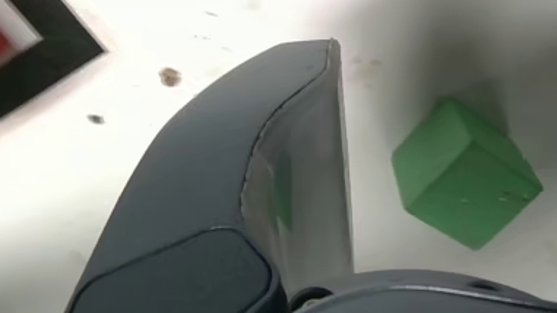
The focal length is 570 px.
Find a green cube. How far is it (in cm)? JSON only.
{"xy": [465, 179], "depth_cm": 21.9}
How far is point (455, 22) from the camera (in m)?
0.233
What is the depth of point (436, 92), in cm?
24.7
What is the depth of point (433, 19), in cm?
23.1
